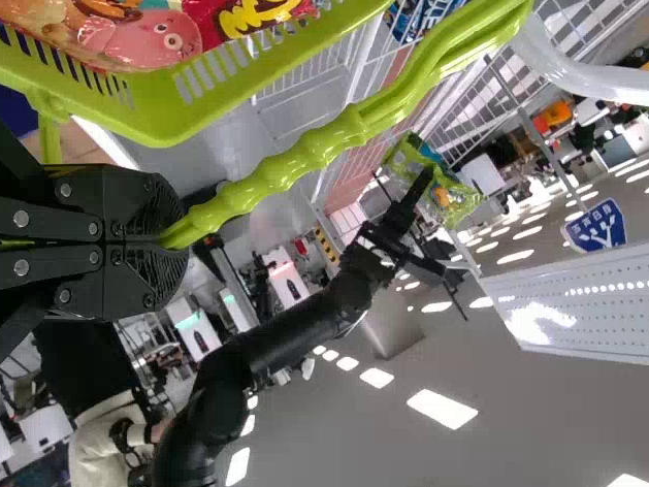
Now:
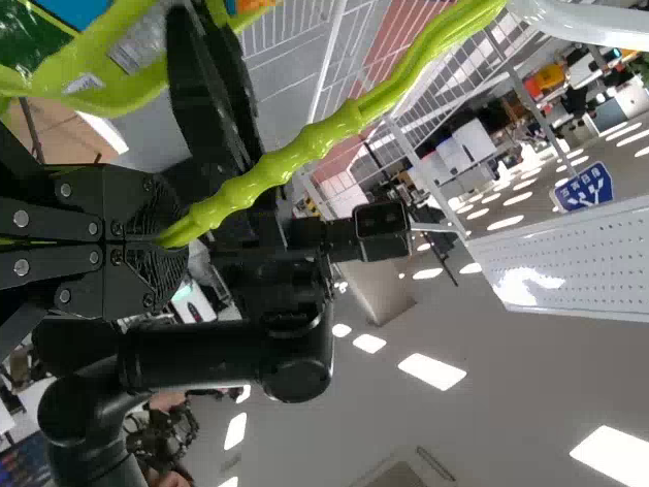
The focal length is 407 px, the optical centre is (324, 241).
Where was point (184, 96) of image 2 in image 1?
moved
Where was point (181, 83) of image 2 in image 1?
moved
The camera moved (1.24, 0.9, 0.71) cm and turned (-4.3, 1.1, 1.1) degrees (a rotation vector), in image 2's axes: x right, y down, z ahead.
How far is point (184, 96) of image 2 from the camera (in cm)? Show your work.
In image 1: it moved, so can't triangulate
Depth ≈ 20.1 cm
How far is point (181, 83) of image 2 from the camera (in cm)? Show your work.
In image 1: it moved, so can't triangulate
Depth ≈ 20.0 cm
